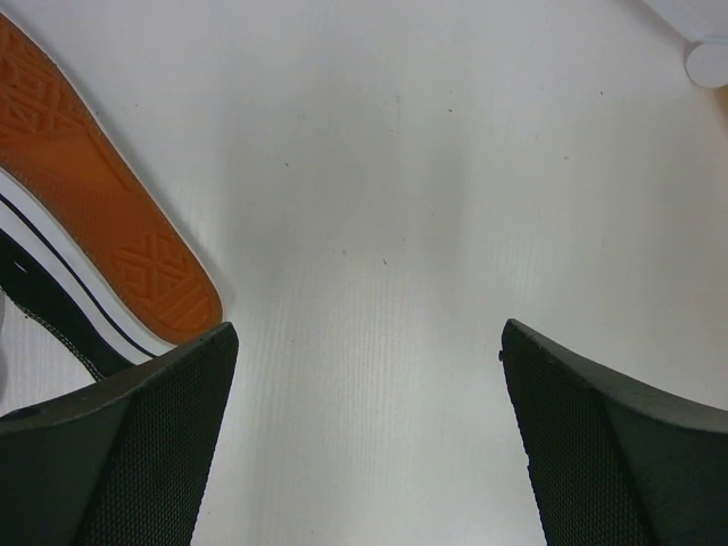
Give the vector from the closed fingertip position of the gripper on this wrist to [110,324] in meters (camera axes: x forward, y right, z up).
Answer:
(0.054, -0.118, -0.004)

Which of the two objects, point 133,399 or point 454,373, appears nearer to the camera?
point 133,399

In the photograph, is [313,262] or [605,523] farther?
[313,262]

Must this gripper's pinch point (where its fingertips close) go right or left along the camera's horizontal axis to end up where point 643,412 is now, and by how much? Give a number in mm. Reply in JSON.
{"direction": "right", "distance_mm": 47}

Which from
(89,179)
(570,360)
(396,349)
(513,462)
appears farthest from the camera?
(513,462)

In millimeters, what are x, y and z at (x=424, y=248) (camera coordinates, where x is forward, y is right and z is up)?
(308, 37, 18)

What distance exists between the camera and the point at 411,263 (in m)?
0.31

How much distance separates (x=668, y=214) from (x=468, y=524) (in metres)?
0.30

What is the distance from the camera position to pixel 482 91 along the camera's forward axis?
0.31 meters

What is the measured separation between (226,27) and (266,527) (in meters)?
0.32

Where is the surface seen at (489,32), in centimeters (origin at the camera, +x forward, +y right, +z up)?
(30.5, 8.2, 16.7)

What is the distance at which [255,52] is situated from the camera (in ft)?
0.87

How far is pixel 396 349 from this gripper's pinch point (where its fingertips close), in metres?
0.17

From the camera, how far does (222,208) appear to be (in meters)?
0.27

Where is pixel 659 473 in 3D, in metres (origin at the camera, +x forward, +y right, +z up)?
(0.067, 0.044, -0.030)

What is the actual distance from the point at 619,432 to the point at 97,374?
0.26m

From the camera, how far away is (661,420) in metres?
0.07

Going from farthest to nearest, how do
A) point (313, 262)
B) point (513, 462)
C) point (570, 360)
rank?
1. point (513, 462)
2. point (313, 262)
3. point (570, 360)

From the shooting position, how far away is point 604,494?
8.3cm

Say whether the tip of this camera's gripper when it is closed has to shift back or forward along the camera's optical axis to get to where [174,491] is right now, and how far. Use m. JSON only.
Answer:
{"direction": "back", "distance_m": 0.046}

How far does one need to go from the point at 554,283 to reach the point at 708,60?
0.22 m

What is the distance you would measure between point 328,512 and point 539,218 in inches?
10.22

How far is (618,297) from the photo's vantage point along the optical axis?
14.02 inches

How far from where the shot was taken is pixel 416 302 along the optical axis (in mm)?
310

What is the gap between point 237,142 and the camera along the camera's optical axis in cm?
26.9

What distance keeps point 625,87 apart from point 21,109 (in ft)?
1.27

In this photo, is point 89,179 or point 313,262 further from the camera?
point 313,262
